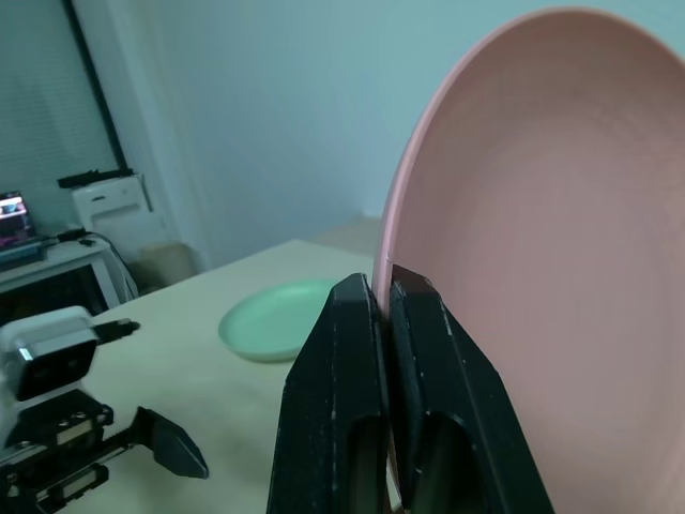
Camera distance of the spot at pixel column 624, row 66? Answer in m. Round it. About 0.14 m.
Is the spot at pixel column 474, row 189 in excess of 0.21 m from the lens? No.
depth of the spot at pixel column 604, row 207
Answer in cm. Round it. About 15 cm.
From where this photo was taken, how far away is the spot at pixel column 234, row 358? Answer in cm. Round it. About 51 cm.
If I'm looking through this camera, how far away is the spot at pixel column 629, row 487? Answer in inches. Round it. About 6 in.
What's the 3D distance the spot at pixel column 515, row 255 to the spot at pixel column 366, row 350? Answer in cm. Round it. About 8 cm.
